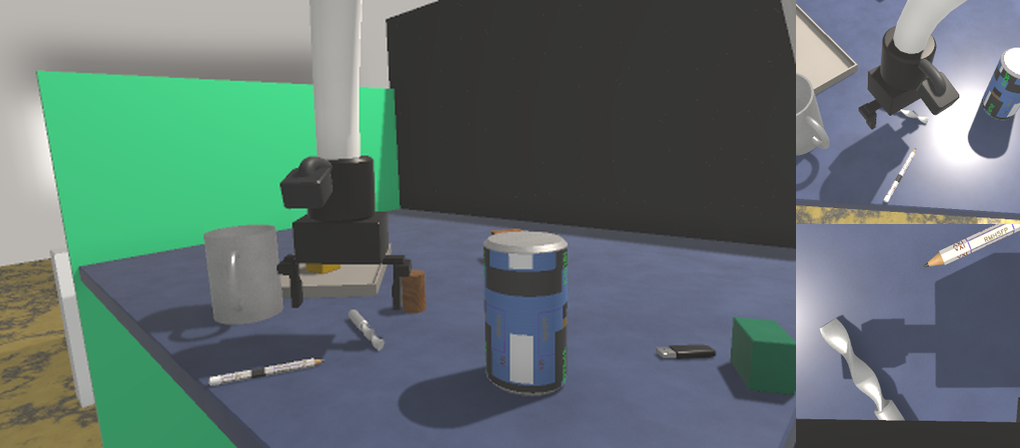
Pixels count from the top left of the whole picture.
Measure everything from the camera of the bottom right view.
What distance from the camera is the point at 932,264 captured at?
14.6cm

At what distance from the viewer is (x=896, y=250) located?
15.0 centimetres

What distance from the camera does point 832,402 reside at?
17.7 centimetres

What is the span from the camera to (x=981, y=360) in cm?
16.6

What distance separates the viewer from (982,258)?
5.89 inches

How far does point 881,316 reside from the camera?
0.161 meters

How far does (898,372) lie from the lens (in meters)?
0.170

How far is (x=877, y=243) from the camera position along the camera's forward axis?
150mm
